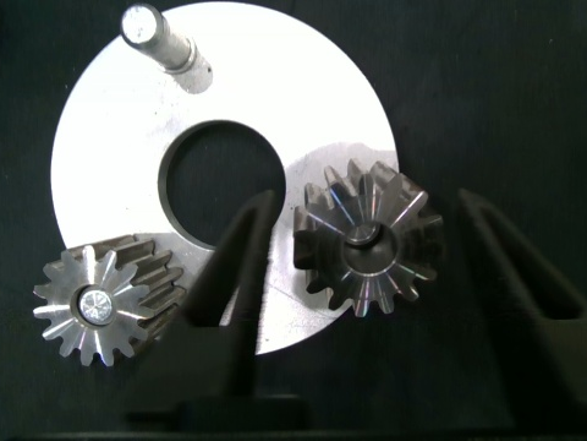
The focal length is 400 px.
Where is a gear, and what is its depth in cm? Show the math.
Pixel: (368, 239)
Opposite edges: (295, 237), (442, 237)
Apparent span = 442 - 295 = 147 px
Actual span: about 4.1 cm
Distance from the camera = focal length * actual span / apparent span = 400 * 4.1 / 147 = 11.2 cm
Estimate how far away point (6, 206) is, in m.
0.166
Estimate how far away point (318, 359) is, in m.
0.168
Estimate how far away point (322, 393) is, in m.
0.170
